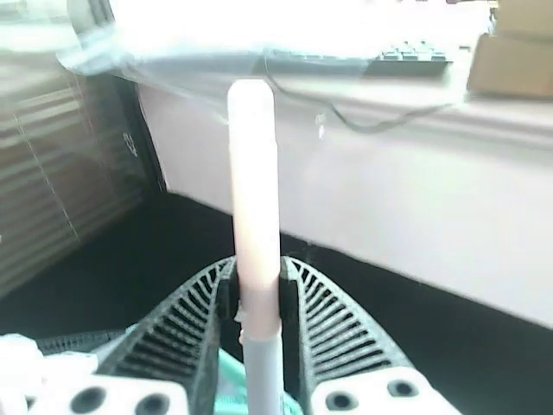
Relative to the camera, the spot at (x=244, y=19) sits at a depth of 57.4 cm.
The segment joining the spot at (x=441, y=247) and the spot at (x=523, y=225) has a length of 10.4 cm.
Between the spot at (x=127, y=100) and the spot at (x=44, y=343), the distance is 40.0 cm.
